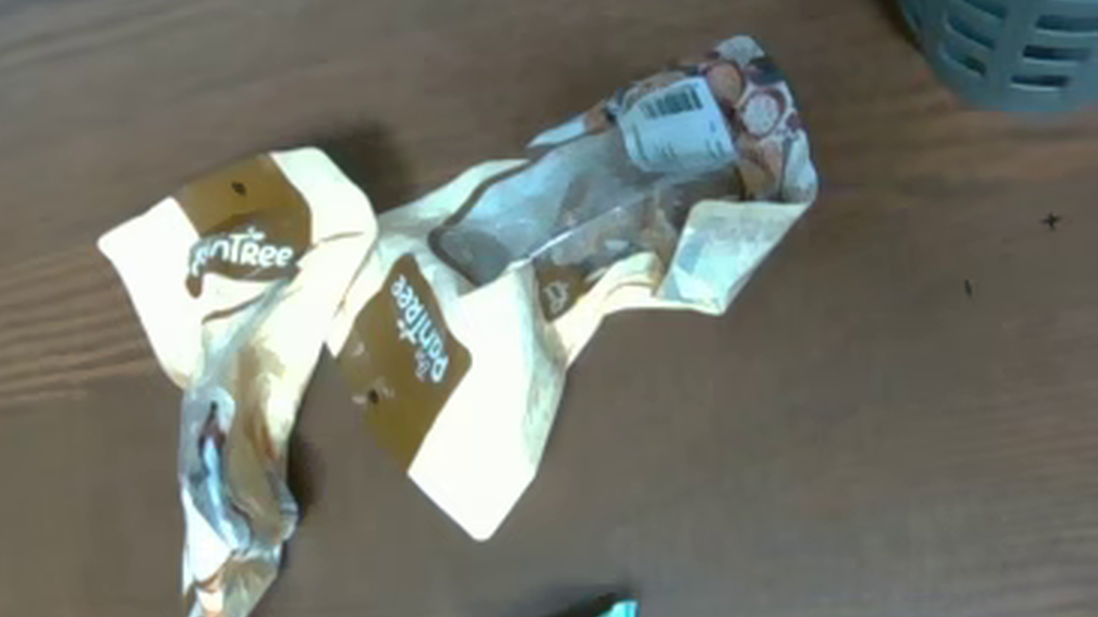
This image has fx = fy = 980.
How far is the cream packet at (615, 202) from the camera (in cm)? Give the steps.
Real size ≈ 22.1 cm
Edges: (377, 433), (767, 57)
Size in the image = sqrt((767 - 377)^2 + (433 - 57)^2) = 542 px
Depth = focal length * real size / size in the image = 980 * 22.1 / 542 = 40.0 cm
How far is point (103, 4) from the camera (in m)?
0.540
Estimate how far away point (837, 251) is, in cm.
38.6
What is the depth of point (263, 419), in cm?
42.6
